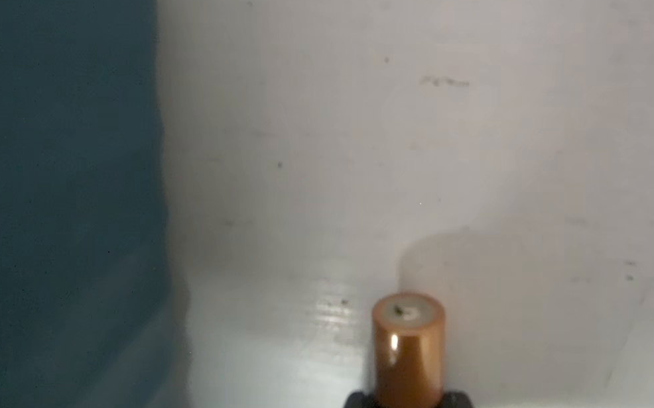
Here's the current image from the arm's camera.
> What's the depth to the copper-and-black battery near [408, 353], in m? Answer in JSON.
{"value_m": 0.081}
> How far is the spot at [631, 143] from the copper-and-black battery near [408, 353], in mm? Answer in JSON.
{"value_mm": 52}
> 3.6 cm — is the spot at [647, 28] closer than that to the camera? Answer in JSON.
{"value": false}
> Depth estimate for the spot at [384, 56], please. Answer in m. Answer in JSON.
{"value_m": 0.076}
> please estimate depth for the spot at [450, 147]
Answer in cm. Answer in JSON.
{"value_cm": 7.9}
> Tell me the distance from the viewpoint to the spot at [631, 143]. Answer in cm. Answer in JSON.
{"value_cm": 7.0}
